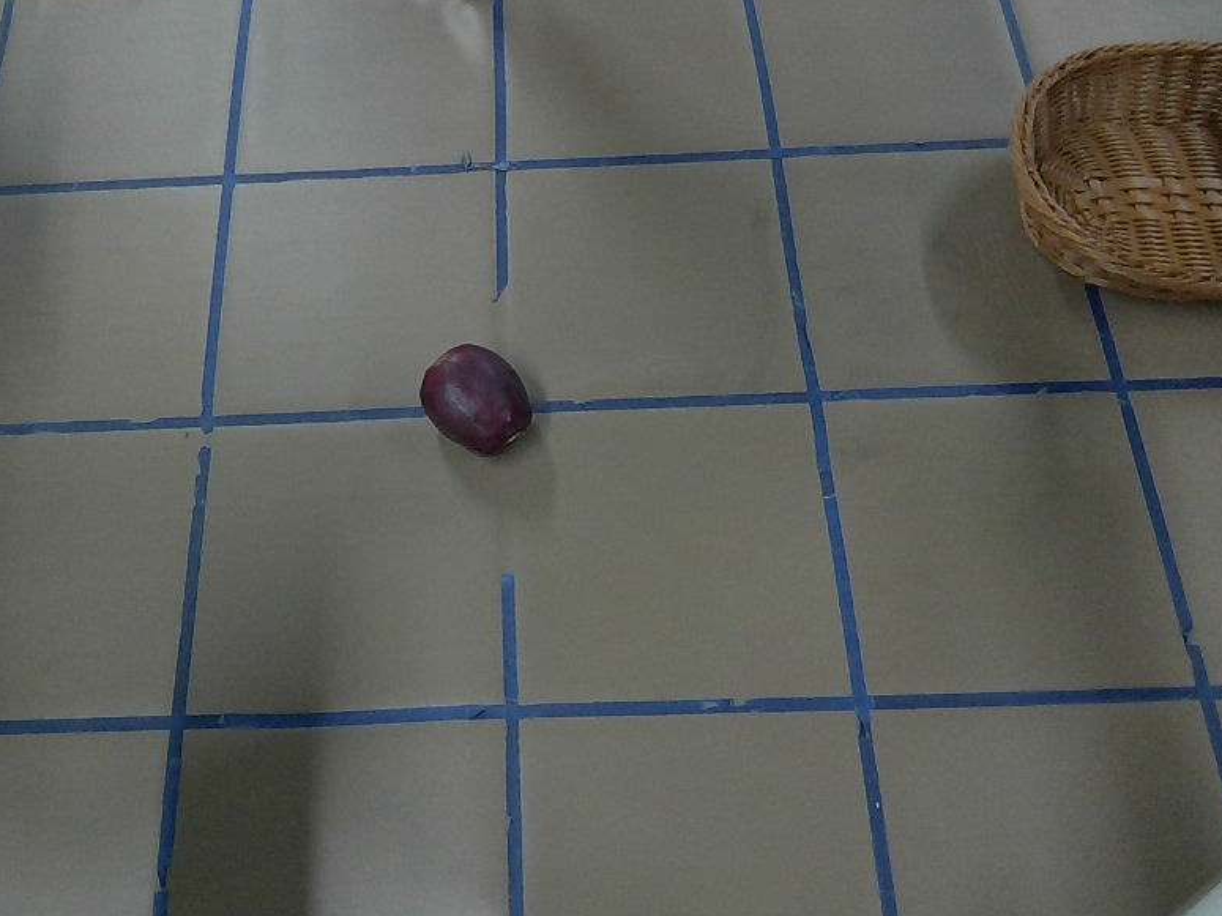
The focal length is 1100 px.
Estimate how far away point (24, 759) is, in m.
0.791
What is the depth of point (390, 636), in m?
0.815
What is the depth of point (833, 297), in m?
0.911
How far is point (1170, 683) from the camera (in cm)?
77.0
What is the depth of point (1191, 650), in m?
0.777
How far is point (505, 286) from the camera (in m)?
0.932
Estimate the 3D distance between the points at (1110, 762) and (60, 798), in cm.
72.6
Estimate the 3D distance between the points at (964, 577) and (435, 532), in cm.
39.1
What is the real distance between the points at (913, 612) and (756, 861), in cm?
21.2
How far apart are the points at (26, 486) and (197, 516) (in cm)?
14.3
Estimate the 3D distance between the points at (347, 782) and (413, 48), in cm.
66.7
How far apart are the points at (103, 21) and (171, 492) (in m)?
0.518
